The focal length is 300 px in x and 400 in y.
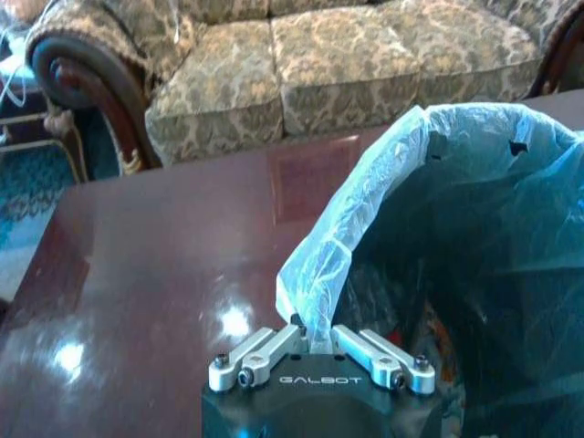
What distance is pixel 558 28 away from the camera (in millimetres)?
1141

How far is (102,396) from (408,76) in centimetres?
118.3

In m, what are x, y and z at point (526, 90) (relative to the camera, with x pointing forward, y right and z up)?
(1.234, 0.966, 0.408)

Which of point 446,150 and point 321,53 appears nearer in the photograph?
point 446,150

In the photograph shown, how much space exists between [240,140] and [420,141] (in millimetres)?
1032

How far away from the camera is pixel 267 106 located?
1138 mm

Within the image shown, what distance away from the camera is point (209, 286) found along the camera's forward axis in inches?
22.88

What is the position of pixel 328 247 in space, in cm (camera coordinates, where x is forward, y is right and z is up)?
(18.8, 2.1, -1.3)

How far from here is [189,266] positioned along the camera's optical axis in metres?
0.613

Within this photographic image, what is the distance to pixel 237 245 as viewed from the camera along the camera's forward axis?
63.5 cm

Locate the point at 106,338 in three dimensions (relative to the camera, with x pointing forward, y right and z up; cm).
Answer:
(53.0, -34.0, -15.9)

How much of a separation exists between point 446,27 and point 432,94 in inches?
11.30

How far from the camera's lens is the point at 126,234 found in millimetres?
675

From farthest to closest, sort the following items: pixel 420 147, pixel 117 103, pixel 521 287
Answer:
pixel 117 103
pixel 521 287
pixel 420 147

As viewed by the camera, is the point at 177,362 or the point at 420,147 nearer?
the point at 420,147

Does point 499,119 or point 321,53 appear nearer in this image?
point 499,119

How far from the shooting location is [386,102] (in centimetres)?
117.7

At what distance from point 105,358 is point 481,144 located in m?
0.594

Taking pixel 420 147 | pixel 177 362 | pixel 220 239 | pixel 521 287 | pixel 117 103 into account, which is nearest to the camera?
pixel 420 147

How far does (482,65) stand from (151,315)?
1.316 meters

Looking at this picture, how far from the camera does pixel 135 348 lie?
51.5cm

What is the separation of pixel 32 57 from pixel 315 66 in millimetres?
973

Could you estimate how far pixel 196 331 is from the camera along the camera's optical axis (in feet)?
1.725
